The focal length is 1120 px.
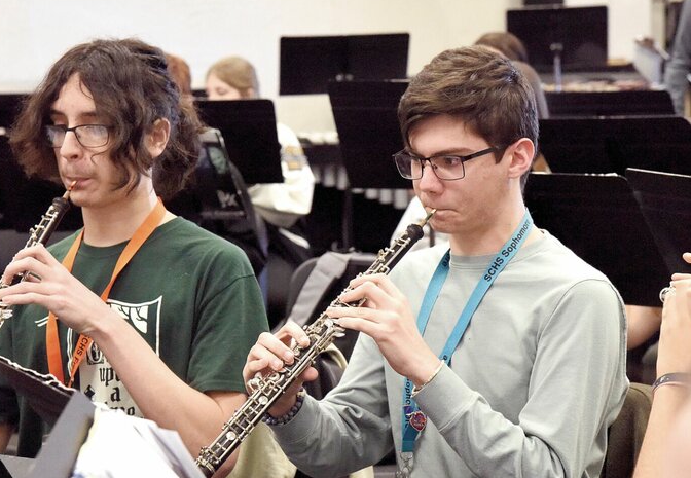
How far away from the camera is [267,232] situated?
4806 millimetres

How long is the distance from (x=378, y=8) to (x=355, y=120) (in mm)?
4648

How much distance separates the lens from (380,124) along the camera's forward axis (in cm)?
399

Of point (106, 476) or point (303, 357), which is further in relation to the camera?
point (303, 357)

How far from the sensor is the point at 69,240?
2.30 meters

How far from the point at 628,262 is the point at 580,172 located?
0.75 meters

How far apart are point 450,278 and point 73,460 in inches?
38.6

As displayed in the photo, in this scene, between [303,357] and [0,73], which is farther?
[0,73]

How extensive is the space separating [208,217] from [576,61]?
3.72 metres

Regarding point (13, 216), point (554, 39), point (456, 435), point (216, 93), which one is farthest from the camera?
point (554, 39)

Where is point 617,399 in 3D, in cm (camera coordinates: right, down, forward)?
(45, 26, 183)

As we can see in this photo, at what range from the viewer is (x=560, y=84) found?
7.11 metres

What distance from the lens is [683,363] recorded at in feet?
5.50

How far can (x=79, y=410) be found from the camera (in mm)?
1136

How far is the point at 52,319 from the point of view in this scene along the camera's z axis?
2104 mm

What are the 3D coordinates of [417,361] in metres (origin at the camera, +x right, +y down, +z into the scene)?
(0.11, 0.18, 1.66)

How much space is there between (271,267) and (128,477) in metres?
3.53

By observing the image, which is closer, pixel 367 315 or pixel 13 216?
pixel 367 315

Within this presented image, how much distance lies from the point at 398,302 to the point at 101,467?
68 cm

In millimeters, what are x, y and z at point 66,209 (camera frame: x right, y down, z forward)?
(-528, -56, 2136)

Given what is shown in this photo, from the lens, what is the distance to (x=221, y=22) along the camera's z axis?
8.24 meters

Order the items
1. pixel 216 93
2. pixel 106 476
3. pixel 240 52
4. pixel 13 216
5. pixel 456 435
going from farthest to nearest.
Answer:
pixel 240 52 > pixel 216 93 > pixel 13 216 > pixel 456 435 > pixel 106 476

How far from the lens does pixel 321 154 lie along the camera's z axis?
5960mm
